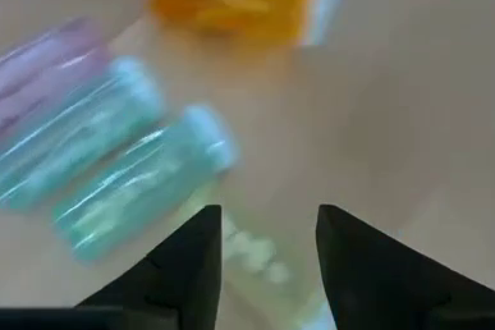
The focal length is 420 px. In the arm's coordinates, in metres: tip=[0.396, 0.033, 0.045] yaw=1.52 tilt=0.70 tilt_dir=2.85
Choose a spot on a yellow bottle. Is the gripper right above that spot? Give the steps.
Yellow bottle: pixel (264, 282)
Spot straight below the gripper: (228, 251)
Gap right in the image: about 0.015 m
Gap up in the image: about -0.011 m
Image right, in the arm's axes = (cos(yaw), sin(yaw)) = (cos(1.52), sin(1.52)) = (0.051, 0.999)
Image up, in the arm's axes = (-sin(yaw), cos(yaw)) = (-0.999, 0.051)
Move = gap right * image right + gap up * image up = 0.015 * (0.051, 0.999) + (-0.011) * (-0.999, 0.051) = (0.012, 0.014) m
Target = tip + move = (0.396, 0.033) + (0.012, 0.014) = (0.408, 0.047) m
Distance to move = sqrt(0.012^2 + 0.014^2) = 0.018 m
Lined up (within 0.02 m)? 0.018 < 0.02, so yes
